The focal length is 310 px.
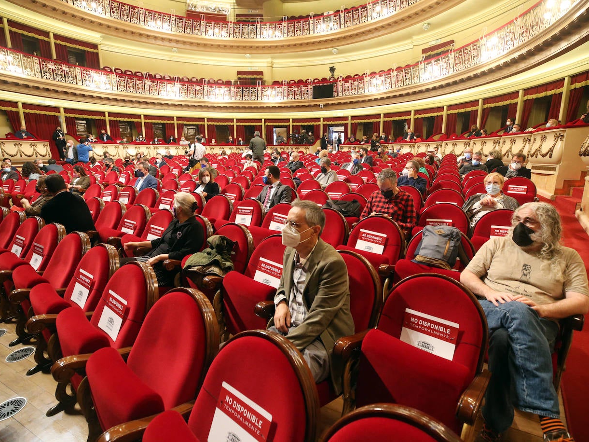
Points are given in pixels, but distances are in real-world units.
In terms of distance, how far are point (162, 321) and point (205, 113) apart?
1798cm

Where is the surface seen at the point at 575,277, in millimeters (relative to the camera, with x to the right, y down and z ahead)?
(1399, 280, 1498)

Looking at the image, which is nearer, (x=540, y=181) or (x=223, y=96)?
(x=540, y=181)

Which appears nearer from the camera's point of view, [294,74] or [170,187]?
[170,187]

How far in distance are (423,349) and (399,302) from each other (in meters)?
0.22

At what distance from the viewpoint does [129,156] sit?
13342mm

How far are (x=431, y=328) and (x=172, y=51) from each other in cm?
2079

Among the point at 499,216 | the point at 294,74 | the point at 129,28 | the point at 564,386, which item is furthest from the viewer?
the point at 294,74

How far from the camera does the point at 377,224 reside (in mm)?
2560

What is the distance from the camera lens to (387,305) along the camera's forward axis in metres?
1.49

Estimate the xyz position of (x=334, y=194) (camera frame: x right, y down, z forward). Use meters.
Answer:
(0.61, -0.40, 4.63)

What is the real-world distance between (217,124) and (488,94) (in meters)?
13.7

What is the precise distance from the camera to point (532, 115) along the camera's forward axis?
10157mm

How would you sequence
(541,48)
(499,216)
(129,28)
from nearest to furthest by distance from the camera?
(499,216) → (541,48) → (129,28)

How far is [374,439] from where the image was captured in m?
0.64

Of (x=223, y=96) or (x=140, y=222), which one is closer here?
(x=140, y=222)

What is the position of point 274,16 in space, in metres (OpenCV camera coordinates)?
(-1.20, -12.61, 18.95)

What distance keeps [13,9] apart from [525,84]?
63.8ft

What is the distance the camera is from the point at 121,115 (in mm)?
15773

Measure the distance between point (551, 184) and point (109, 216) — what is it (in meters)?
7.79

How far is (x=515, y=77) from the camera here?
33.0 feet

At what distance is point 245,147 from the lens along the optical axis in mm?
18119

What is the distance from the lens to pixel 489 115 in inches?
462
